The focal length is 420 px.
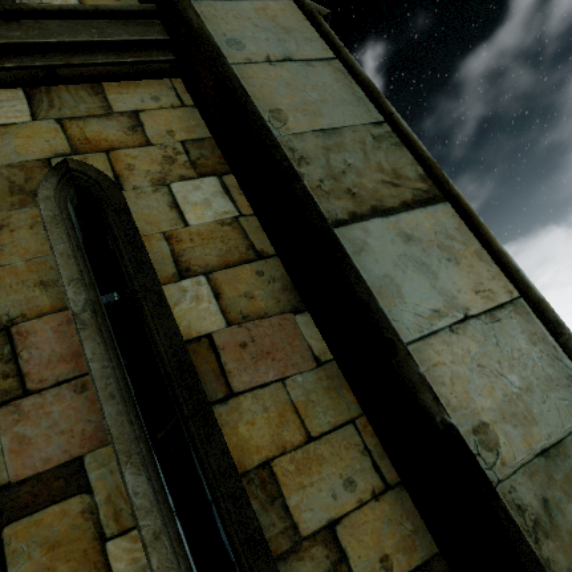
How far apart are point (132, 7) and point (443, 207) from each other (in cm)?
241

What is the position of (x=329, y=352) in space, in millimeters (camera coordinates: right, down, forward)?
(220, 325, 2010)

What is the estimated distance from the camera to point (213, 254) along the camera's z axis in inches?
88.0

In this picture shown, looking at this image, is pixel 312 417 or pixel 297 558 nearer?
pixel 297 558

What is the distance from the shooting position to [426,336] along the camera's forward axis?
150 centimetres

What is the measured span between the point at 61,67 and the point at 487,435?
9.81 ft

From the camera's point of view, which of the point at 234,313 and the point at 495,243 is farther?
the point at 234,313

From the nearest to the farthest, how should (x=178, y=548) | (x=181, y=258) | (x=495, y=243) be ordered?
(x=178, y=548) → (x=495, y=243) → (x=181, y=258)

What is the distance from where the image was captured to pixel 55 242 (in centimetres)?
209

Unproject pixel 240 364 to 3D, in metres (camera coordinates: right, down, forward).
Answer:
(-0.19, 0.36, 1.91)

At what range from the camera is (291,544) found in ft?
5.01

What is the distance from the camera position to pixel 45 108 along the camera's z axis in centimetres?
263

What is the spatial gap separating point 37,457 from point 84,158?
156cm

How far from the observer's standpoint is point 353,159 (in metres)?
1.99

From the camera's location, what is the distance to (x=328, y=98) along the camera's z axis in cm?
222

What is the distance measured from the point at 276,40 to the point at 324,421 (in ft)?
6.62

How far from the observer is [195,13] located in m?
2.36

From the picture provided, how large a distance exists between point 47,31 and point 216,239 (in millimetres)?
1652

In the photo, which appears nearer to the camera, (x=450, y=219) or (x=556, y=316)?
(x=556, y=316)

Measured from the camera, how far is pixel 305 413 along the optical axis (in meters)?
1.82

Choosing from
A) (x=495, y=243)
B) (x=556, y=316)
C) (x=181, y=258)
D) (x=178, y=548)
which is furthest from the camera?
(x=181, y=258)

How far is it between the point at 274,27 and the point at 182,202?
110 cm

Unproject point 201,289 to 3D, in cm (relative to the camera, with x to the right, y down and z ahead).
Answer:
(-39, 3, 210)
